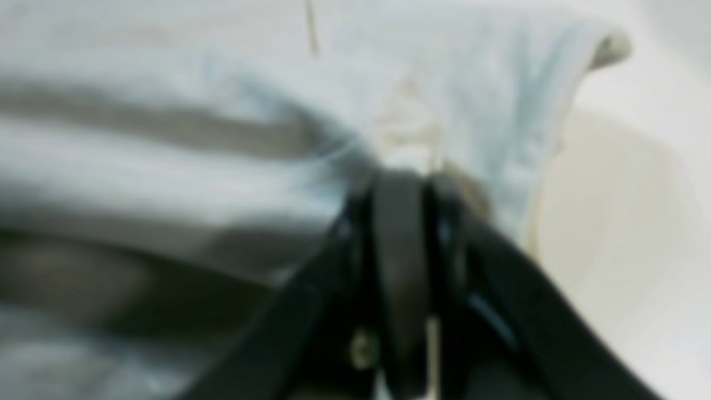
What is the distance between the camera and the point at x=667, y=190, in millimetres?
181 mm.
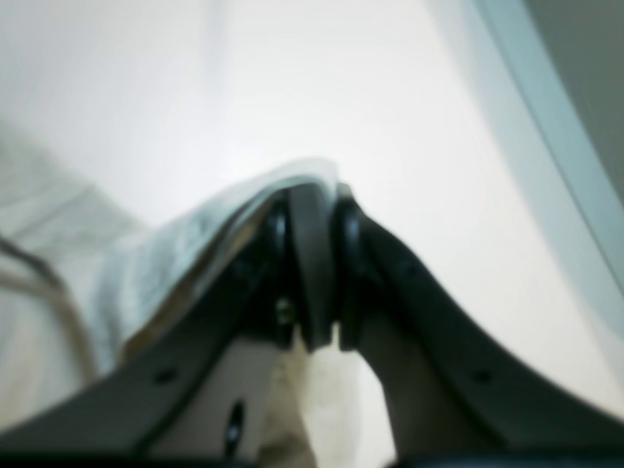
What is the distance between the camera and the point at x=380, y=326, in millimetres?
84 mm.
